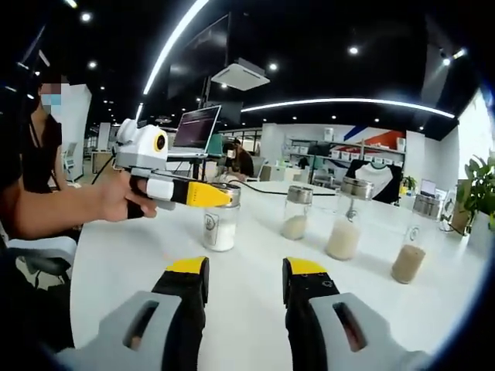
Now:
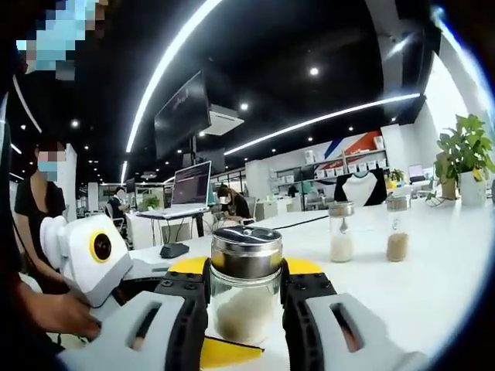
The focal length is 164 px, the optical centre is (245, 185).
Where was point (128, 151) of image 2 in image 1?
[144, 93]
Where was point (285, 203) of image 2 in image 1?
[292, 172]
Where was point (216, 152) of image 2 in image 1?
[234, 105]
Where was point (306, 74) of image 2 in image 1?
[345, 52]
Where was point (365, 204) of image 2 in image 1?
[374, 198]
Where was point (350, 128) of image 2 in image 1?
[376, 120]
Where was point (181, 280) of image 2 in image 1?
on the gripper
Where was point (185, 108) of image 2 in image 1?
[204, 51]
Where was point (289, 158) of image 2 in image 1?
[308, 129]
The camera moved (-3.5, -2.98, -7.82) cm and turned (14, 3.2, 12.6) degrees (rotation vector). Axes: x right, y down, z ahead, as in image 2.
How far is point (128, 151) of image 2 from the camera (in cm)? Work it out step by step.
In image 1: (144, 93)
Lens distortion: too large to triangulate
Depth ≈ 414.4 cm
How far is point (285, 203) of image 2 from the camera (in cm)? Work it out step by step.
In image 1: (292, 172)
Lens distortion: small
Corrected for the turn = (292, 172) rotated by (-14, -3.2, -12.6) degrees = (283, 203)
Parallax in x = 283 − 285 = -2 px, too small to triangulate
Depth ≈ 382.5 cm
